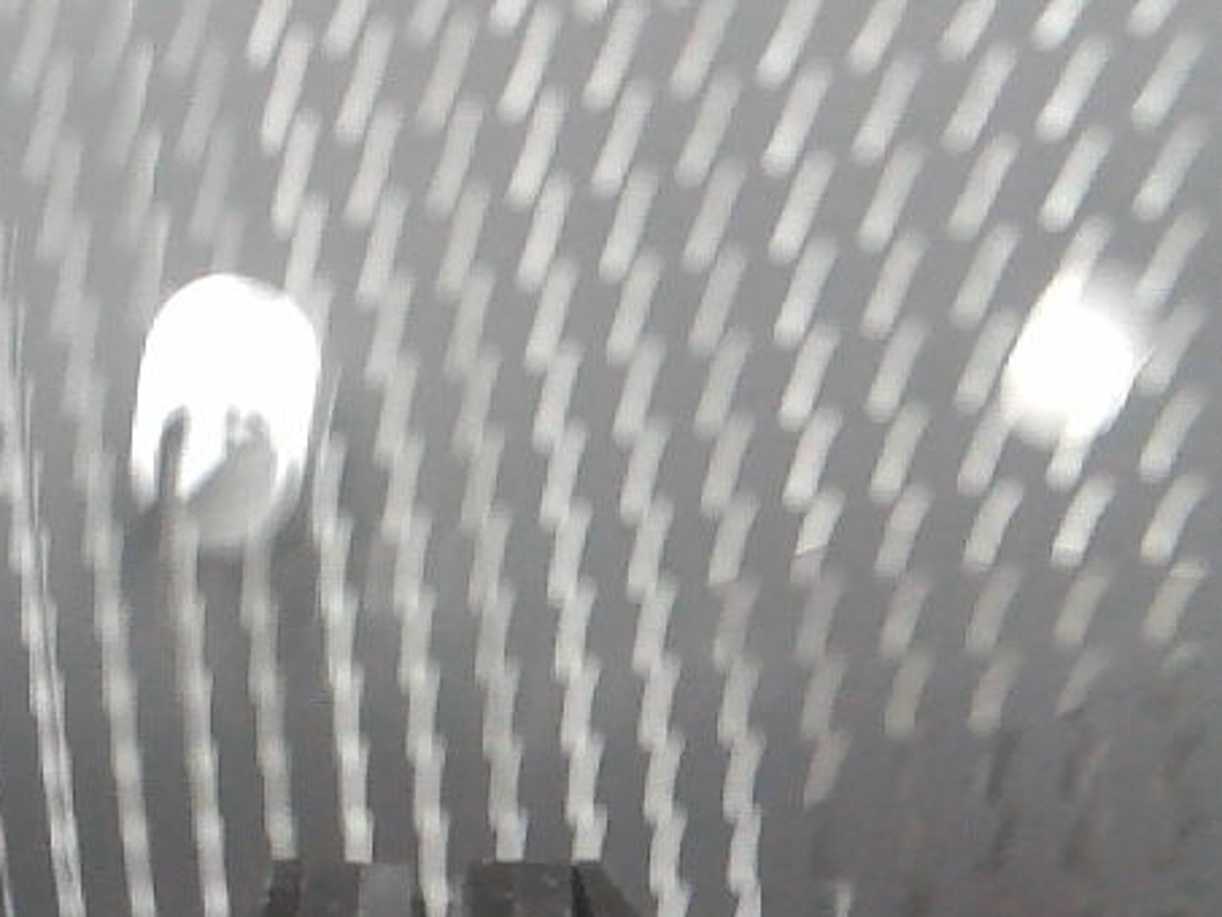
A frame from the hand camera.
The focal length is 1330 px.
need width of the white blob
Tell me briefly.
Close to 3.7 centimetres.
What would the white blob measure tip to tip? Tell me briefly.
5.6 centimetres or so.
